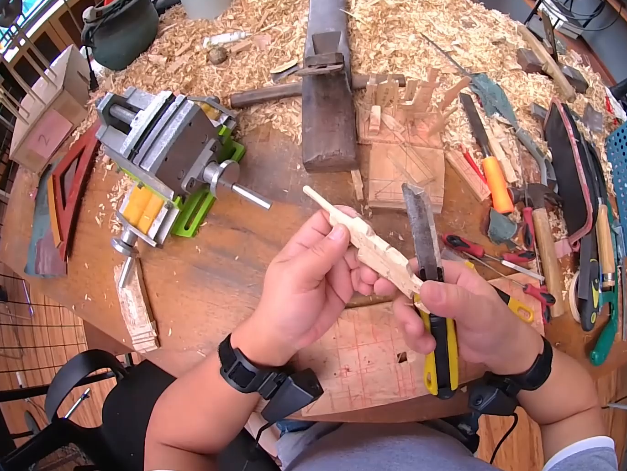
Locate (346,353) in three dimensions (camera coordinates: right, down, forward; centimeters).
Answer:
(3.2, 12.4, 27.7)

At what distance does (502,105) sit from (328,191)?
0.307 meters

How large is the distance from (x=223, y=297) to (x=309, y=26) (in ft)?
1.286

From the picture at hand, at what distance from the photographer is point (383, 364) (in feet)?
0.893

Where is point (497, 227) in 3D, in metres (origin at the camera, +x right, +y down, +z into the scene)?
(0.219, -0.010, 0.285)

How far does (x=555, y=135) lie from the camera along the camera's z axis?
0.271 metres

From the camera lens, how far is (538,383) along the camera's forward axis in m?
0.181

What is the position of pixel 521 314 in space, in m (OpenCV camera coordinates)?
(0.251, 0.100, 0.266)

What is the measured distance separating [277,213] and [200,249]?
0.345ft

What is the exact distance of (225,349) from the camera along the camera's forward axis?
0.236m

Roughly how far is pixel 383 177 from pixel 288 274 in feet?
0.571

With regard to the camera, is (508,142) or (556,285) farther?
(508,142)

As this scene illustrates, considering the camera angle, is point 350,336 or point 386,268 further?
point 350,336

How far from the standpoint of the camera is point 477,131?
1.054 feet

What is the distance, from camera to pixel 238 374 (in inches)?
8.74

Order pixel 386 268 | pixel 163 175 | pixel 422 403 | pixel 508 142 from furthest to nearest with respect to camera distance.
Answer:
1. pixel 508 142
2. pixel 422 403
3. pixel 163 175
4. pixel 386 268

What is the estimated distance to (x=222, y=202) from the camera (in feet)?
1.093

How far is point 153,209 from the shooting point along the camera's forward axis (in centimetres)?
28.7

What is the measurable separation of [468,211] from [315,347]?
244mm

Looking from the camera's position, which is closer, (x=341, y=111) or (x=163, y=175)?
(x=163, y=175)

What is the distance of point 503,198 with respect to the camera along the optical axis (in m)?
0.288

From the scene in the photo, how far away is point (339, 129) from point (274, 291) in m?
0.189

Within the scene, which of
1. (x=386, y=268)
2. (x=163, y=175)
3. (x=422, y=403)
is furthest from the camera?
(x=422, y=403)
